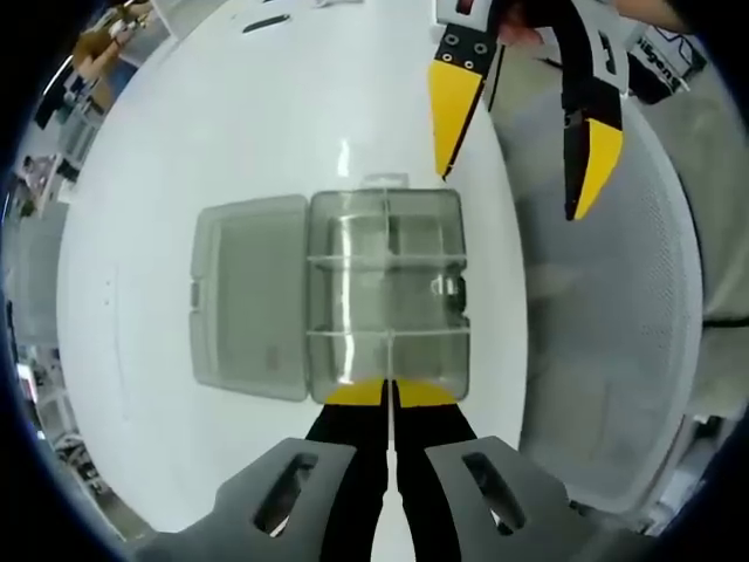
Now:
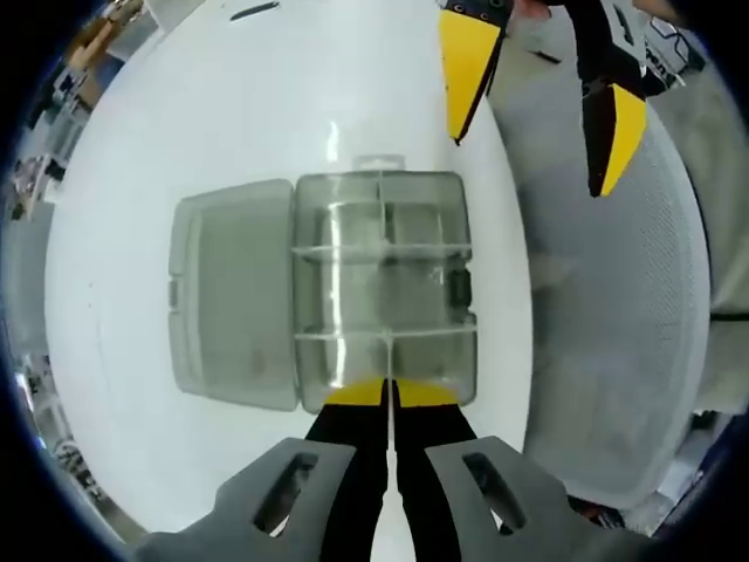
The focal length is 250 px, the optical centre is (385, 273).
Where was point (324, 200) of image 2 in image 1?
[336, 214]
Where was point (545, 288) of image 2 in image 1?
[545, 296]
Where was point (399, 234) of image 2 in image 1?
[403, 245]
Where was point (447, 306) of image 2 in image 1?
[445, 310]
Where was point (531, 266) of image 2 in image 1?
[528, 273]
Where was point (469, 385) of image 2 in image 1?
[463, 383]
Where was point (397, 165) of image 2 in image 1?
[401, 183]
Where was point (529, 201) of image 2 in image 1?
[527, 213]
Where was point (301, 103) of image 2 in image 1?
[313, 120]
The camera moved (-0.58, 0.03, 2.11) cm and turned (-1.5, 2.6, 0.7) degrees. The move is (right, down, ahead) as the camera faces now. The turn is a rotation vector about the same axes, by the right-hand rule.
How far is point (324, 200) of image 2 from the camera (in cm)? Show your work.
In image 1: (336, 214)
Lens distortion: small
With the camera's turn undone = (336, 214) rotated by (1.5, -2.6, -0.7) degrees = (323, 207)
Shift in y = 207 - 200 = 7 px, too small to triangulate
Estimated depth ≈ 18.9 cm
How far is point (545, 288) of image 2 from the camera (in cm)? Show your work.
In image 1: (545, 296)
Lens distortion: too large to triangulate
Estimated depth ≈ 22.0 cm
